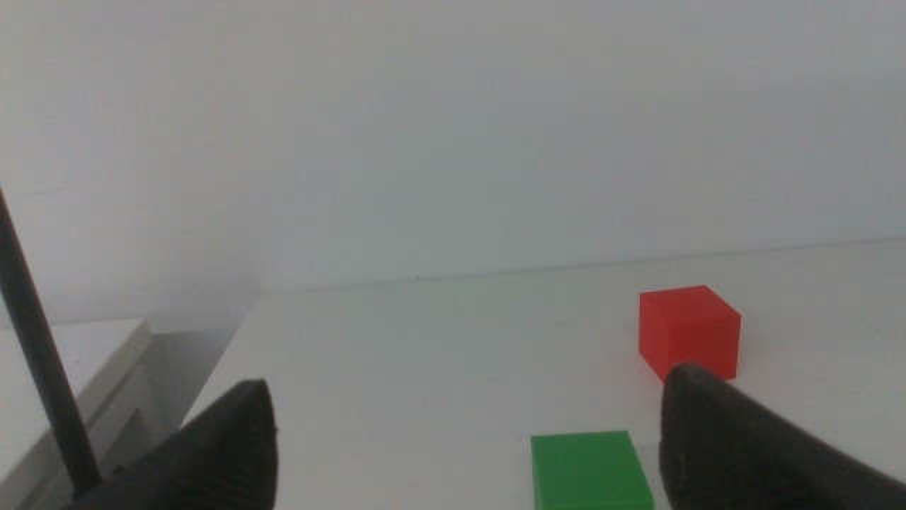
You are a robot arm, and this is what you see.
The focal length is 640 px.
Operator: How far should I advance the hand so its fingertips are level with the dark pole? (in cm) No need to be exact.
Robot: The dark pole is 27 cm ahead.
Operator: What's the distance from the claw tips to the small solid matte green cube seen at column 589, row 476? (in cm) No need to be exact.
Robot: roughly 21 cm
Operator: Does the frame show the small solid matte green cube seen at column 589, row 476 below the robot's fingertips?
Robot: Yes.
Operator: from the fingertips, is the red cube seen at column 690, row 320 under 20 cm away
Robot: No
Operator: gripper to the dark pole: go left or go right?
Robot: My answer: left.
